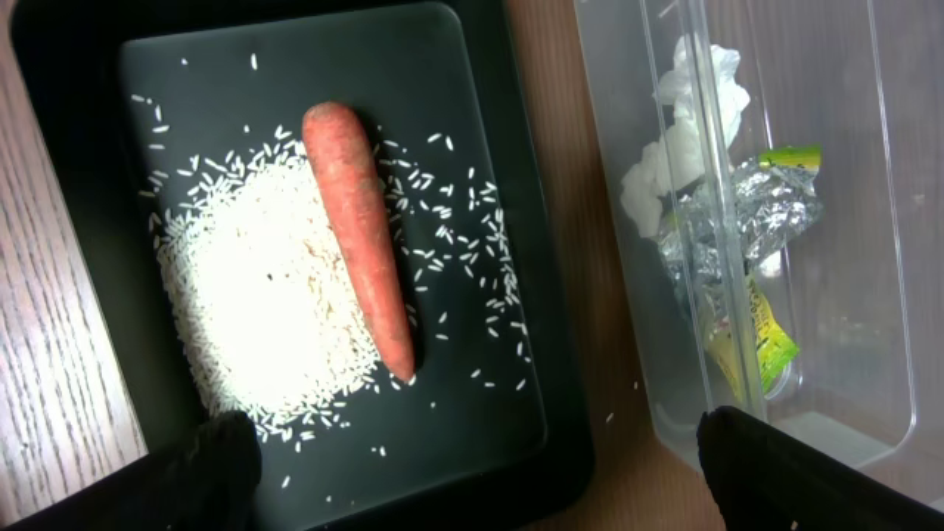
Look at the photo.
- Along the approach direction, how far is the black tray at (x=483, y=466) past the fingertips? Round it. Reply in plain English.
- Something like 12 cm.
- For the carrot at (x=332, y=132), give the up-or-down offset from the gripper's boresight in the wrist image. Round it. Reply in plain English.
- Shift 3 cm up to line up.
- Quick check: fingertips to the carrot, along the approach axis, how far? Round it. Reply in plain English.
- 15 cm.
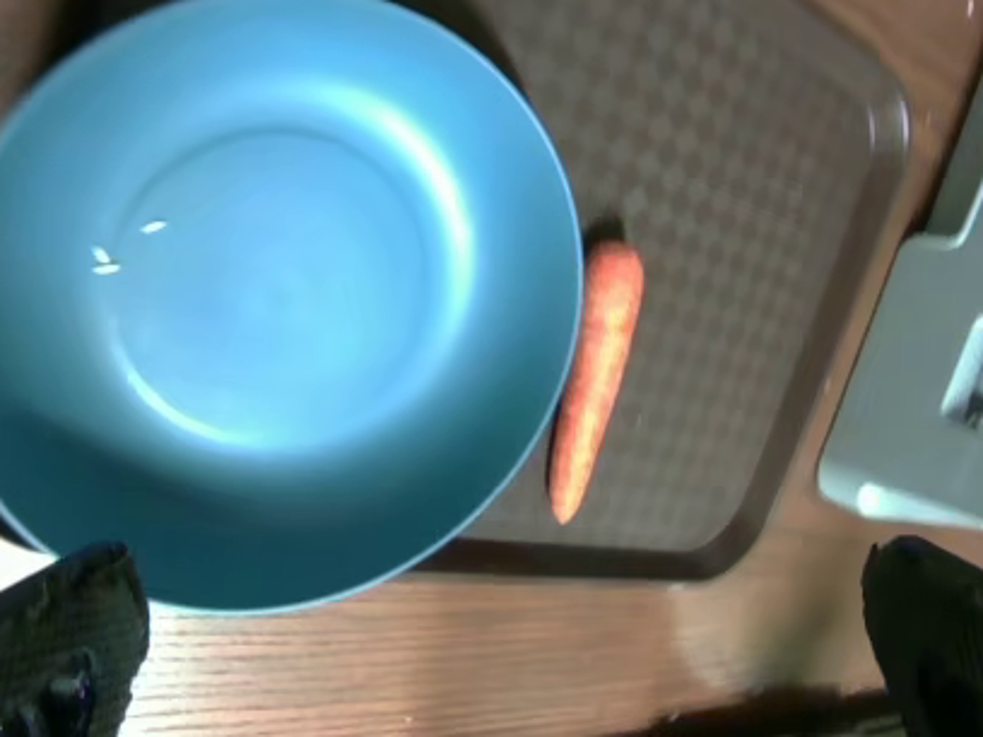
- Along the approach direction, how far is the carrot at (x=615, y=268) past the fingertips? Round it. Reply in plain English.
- Something like 24 cm.
